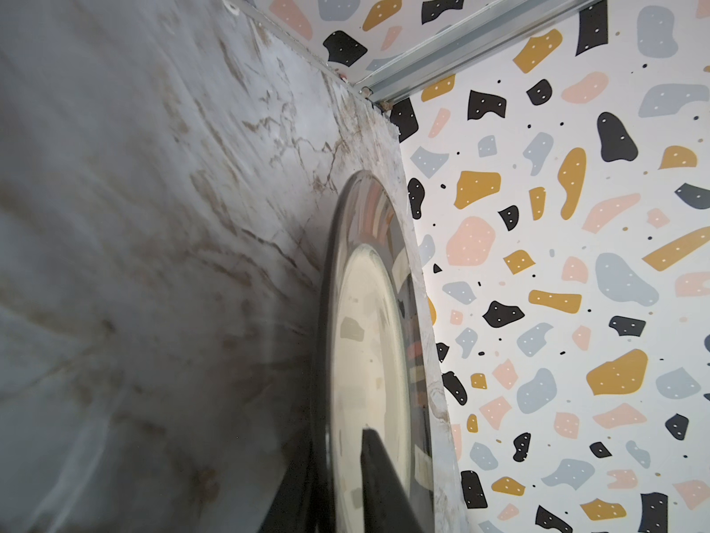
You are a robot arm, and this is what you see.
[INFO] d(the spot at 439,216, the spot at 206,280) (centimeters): 34.2
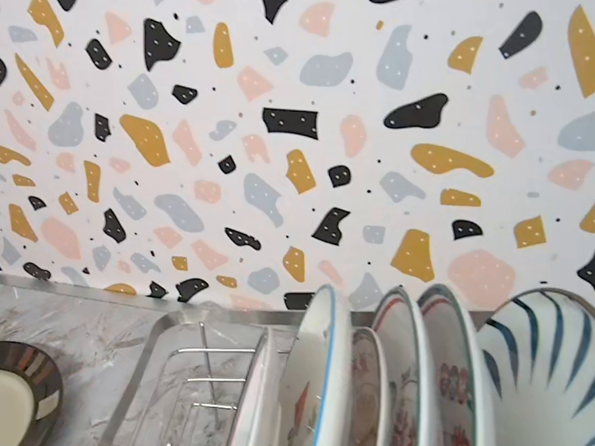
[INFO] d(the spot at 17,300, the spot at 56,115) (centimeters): 24.5
